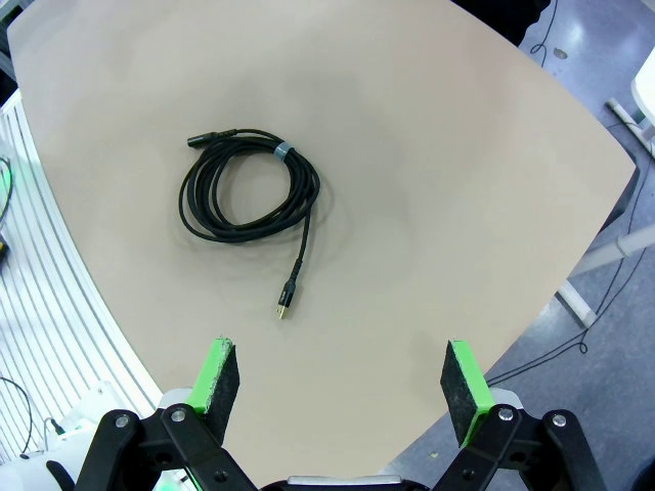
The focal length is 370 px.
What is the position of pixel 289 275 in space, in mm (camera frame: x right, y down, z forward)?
(-37, 22, 354)

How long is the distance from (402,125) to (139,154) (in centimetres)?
31.1

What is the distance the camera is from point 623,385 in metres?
1.071

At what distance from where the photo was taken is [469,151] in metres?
0.371

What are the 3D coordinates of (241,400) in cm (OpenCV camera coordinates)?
(-8.3, 14.2, 33.0)

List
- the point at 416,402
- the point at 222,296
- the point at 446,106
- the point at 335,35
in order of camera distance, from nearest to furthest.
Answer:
the point at 416,402 → the point at 222,296 → the point at 446,106 → the point at 335,35

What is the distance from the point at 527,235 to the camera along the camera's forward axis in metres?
0.346

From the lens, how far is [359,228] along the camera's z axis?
36.0cm

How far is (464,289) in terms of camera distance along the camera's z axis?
0.339 m

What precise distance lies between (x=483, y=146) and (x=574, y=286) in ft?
3.766

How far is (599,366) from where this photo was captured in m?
1.104

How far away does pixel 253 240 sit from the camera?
0.364m

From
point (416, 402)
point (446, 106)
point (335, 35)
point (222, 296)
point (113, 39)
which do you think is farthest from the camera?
point (113, 39)

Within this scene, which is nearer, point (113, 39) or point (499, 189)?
point (499, 189)

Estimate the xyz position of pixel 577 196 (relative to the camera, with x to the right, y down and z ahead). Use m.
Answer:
(0.284, -0.063, 0.352)

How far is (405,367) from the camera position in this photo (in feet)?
1.073

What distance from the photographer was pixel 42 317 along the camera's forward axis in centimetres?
51.5

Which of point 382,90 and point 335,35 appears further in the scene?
point 335,35

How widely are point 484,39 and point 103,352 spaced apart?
28.34 inches

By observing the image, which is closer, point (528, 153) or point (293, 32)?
point (528, 153)

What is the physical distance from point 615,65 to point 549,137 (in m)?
1.912

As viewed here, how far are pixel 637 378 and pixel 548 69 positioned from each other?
1.458 meters

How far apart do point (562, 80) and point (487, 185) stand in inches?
62.80
